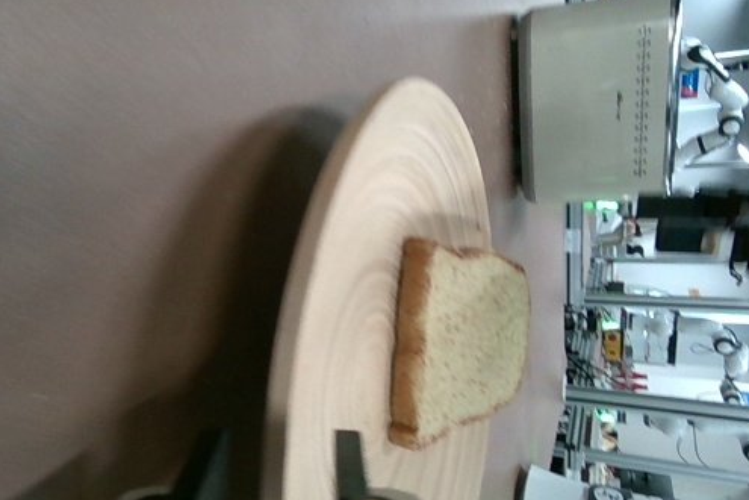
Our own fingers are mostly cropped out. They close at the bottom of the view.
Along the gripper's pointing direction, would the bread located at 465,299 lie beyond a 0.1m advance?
yes

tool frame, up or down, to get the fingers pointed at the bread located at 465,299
up

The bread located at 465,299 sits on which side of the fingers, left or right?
right

